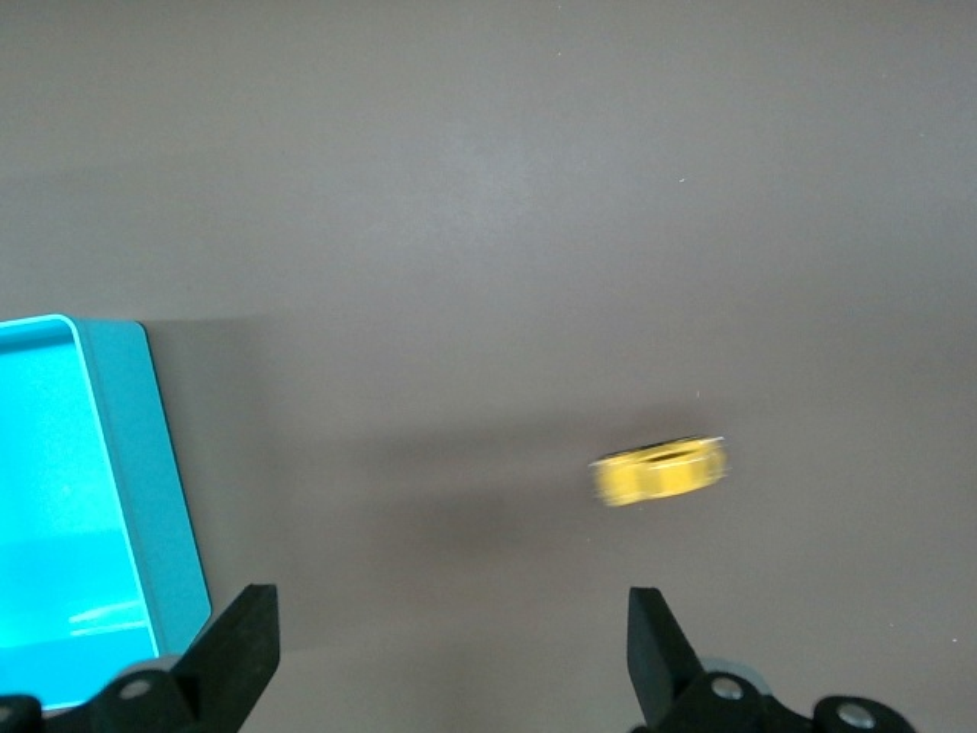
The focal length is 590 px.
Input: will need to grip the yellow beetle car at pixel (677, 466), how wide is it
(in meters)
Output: Roughly 0.046 m.
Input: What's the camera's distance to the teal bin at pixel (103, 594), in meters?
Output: Roughly 0.589 m.
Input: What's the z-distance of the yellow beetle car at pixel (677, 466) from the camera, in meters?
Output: Roughly 0.518 m.
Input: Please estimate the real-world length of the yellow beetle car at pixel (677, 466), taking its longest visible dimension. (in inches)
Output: Roughly 4.9 in.
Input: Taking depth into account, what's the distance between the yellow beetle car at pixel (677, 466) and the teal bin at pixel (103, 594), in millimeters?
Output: Roughly 575 mm.
